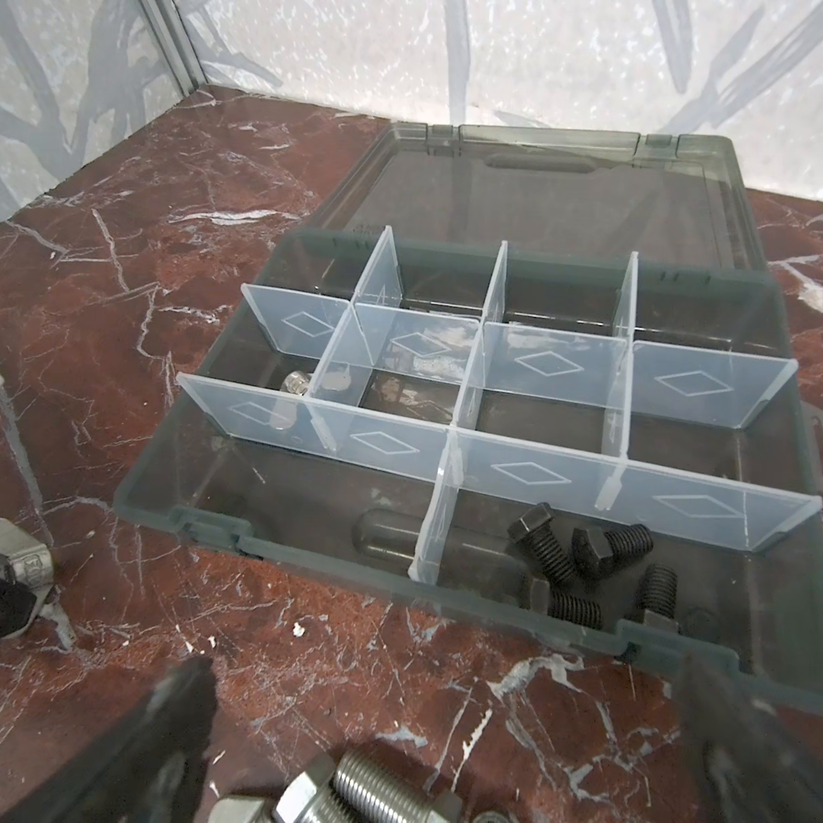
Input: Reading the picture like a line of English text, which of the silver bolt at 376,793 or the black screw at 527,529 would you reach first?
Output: the silver bolt
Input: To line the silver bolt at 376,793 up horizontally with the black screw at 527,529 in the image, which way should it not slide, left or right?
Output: left
